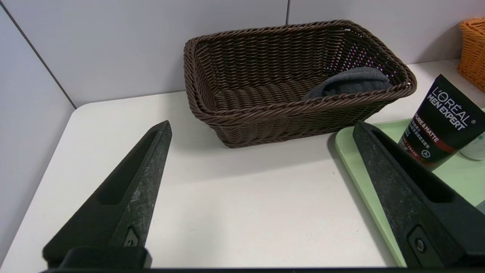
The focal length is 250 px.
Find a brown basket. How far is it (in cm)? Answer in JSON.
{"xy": [255, 67], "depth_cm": 43.7}
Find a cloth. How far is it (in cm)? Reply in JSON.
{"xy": [362, 79], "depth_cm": 32.7}
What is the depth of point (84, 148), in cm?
38.5
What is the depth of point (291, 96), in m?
0.435
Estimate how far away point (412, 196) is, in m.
0.077
